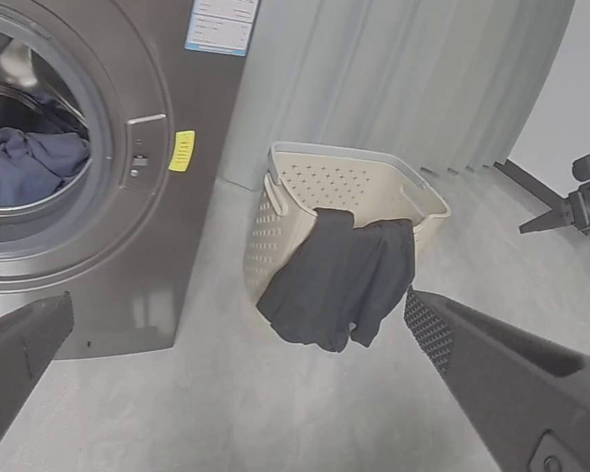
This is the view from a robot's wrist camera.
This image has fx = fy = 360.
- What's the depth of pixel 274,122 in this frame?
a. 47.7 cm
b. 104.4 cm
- b. 104.4 cm
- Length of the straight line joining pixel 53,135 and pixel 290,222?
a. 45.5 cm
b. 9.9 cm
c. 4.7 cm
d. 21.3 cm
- a. 45.5 cm
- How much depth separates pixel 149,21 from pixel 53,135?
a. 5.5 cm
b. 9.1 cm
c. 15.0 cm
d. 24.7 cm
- d. 24.7 cm
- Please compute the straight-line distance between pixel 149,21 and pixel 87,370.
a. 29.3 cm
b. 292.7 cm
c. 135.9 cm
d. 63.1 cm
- d. 63.1 cm
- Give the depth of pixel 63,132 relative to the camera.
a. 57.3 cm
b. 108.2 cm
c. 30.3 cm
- a. 57.3 cm
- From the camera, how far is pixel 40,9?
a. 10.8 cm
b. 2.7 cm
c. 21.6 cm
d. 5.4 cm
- c. 21.6 cm
